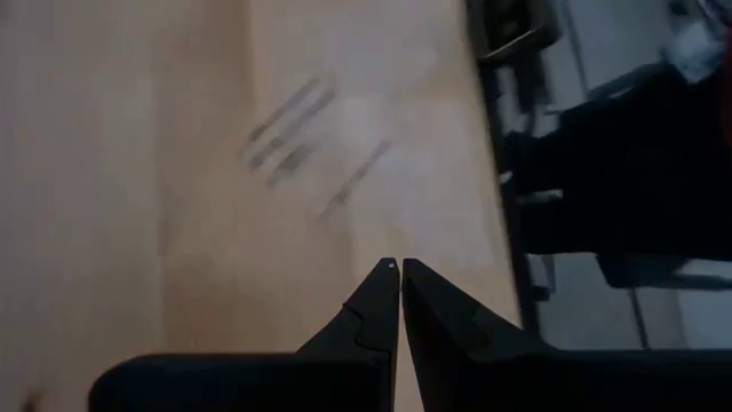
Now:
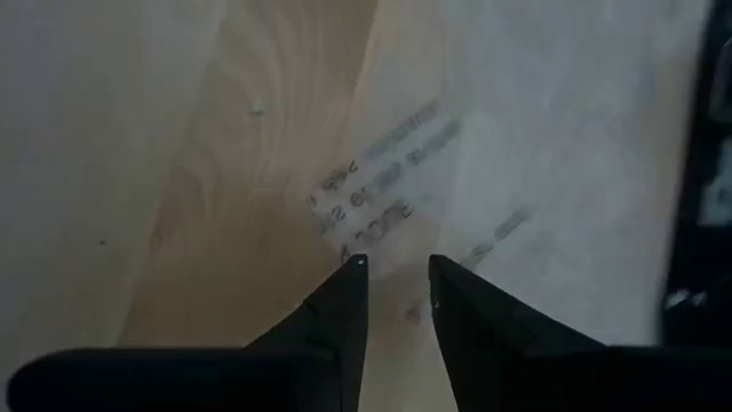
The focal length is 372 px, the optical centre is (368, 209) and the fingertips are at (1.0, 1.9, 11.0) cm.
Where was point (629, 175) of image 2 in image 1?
[445, 104]
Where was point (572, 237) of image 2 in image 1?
[421, 153]
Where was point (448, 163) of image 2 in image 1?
[334, 115]
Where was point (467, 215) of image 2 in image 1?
[352, 148]
